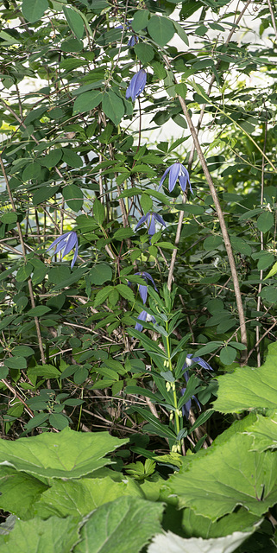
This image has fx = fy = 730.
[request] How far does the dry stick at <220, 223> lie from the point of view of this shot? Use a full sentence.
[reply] The depth of the dry stick at <220, 223> is 44.1 inches.
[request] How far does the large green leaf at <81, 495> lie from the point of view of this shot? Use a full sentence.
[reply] The depth of the large green leaf at <81, 495> is 30.7 inches.
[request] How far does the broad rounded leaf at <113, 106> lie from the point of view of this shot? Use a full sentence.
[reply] The depth of the broad rounded leaf at <113, 106> is 41.9 inches.
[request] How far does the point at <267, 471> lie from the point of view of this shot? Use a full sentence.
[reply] The depth of the point at <267, 471> is 30.6 inches.
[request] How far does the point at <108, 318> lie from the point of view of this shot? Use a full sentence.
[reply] The depth of the point at <108, 318> is 49.0 inches.
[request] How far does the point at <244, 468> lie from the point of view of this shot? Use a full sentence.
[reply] The depth of the point at <244, 468> is 30.7 inches.
